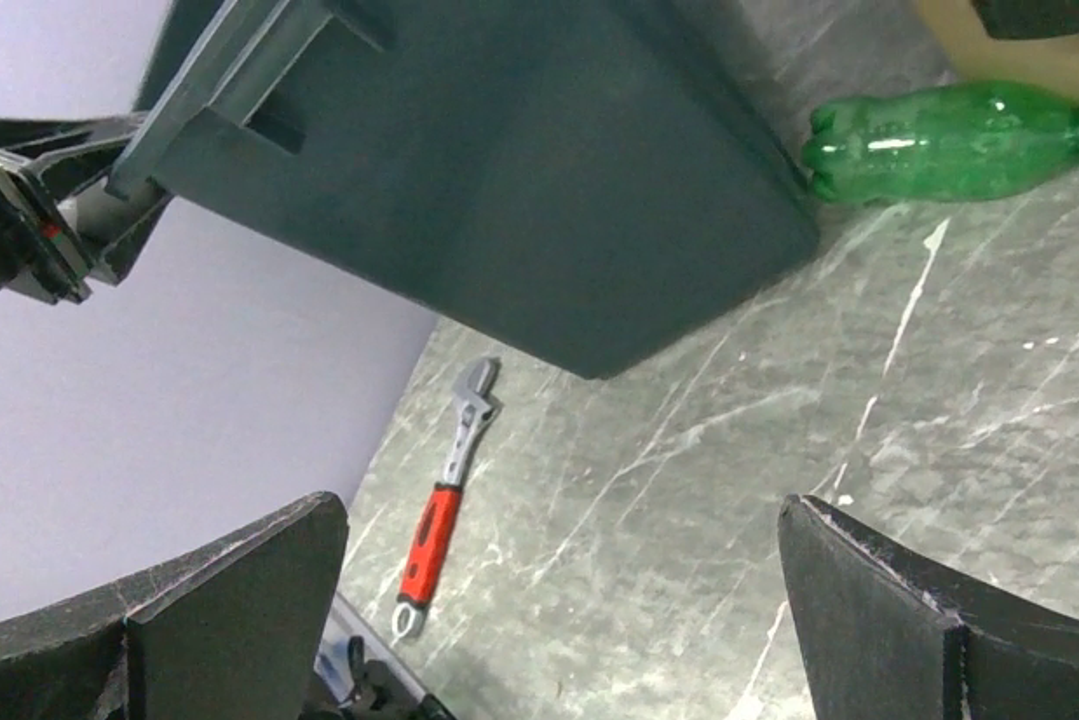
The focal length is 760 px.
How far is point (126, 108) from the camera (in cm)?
61.6
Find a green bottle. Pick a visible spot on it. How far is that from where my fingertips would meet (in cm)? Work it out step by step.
Where the fingertips would meet: pixel (561, 510), depth ≈ 14.9 cm
Green bottle: pixel (970, 140), depth ≈ 39.6 cm
Forward = object depth − fingertip depth = 39.6 − 14.9 = 24.7 cm
Right of the fingertips ≈ 20.6 cm
Down from the fingertips ≈ -16.4 cm
Total distance = √(forward² + right² + down²) = √(24.7² + 20.6² + (-16.4)²) = 36.1 cm
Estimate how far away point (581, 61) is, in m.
0.345
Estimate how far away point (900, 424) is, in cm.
41.4
